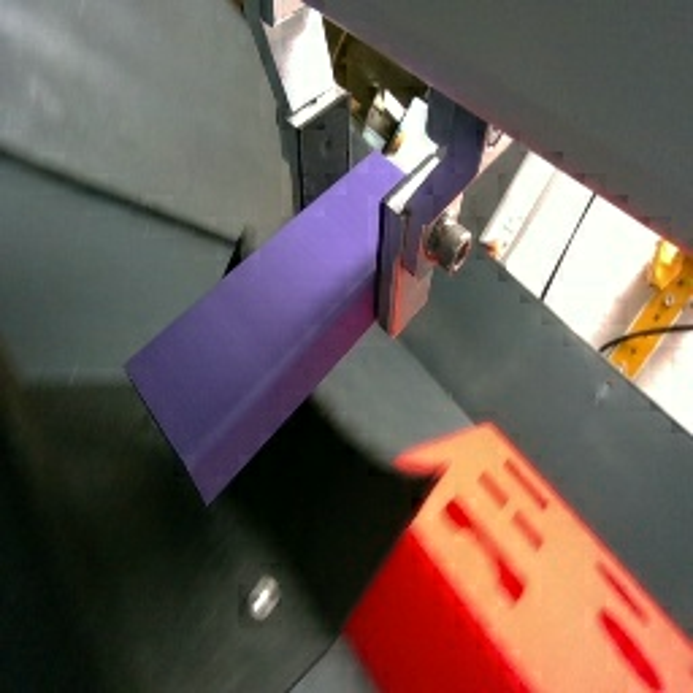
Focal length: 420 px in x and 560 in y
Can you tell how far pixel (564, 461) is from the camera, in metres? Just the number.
0.499
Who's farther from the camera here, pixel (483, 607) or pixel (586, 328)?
pixel (586, 328)
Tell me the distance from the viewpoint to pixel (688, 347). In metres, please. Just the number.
0.514
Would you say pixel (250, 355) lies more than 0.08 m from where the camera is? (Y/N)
Y
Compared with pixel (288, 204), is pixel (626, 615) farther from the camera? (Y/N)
N
